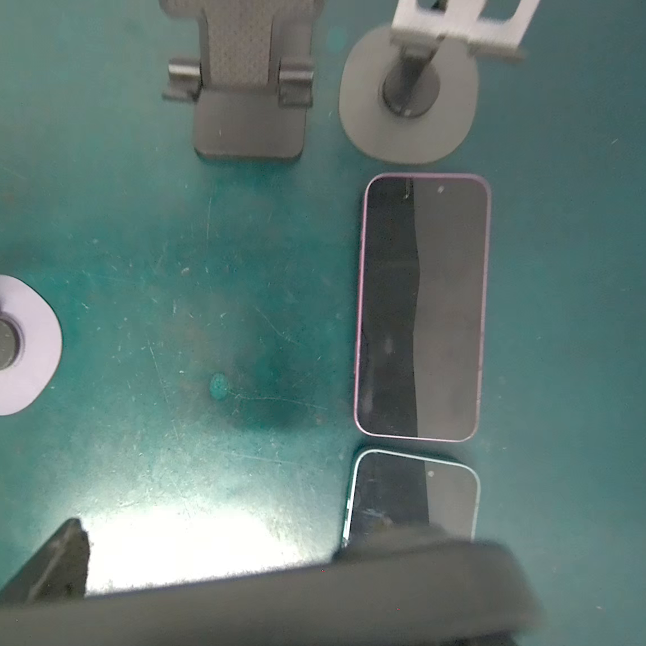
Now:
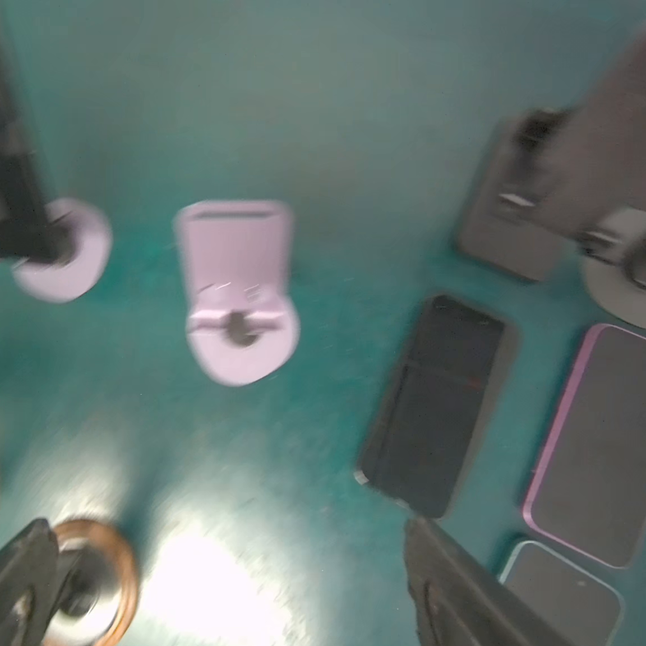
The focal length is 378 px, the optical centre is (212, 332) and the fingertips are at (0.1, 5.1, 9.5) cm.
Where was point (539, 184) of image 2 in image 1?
[193, 37]
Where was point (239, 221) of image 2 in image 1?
out of view
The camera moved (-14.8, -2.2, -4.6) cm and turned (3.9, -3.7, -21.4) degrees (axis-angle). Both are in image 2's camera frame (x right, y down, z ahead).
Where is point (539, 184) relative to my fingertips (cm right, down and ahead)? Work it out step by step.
Match in image 1: (193, 37)
Lens distortion: small
Without the rotation = (193, 37) rotated by (-3.9, 3.7, 21.4) degrees = (317, 91)
Shift in x = 317 - 539 = -222 px
Pixels from centre = 317 - 212 = 105 px
Depth = (focal length * move right - pixels from centre * move ahead) / shift = (378 * (-14.8) - 105 * (-4.6)) / (-222) = (-5594.4 - (-483)) / (-222) = -5111.4 / (-222) = 23.0 cm
Right of the camera: about 20.0 cm
Down from the camera: about -8.5 cm
Offset = (right, down, depth) - fingertips = (20.0, -8.5, 23.0) - (0.1, 5.1, 9.5) = (19.9, -13.6, 13.5) cm
Would the fingertips close on that exact spot? no
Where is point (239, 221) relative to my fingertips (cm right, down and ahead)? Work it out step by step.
Match in image 1: out of view, so can't triangulate
Depth: about 19.5 cm
Right of the camera: about 1.4 cm
Down from the camera: about -5.4 cm
Offset = (right, down, depth) - fingertips = (1.4, -5.4, 19.5) - (0.1, 5.1, 9.5) = (1.3, -10.5, 10.0) cm
Would the fingertips close on that exact spot? no
